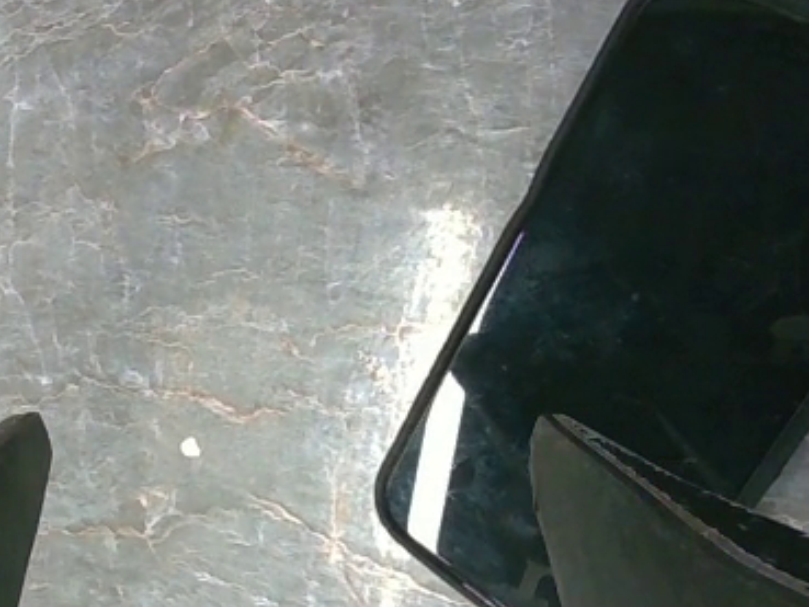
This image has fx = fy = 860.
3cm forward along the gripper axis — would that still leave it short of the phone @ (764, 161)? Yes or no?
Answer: yes
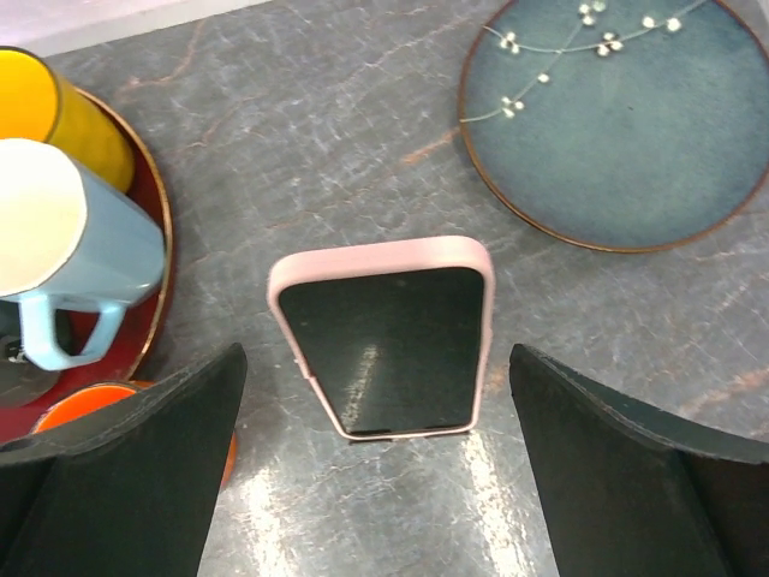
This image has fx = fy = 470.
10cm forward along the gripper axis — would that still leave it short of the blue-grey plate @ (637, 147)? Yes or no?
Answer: yes
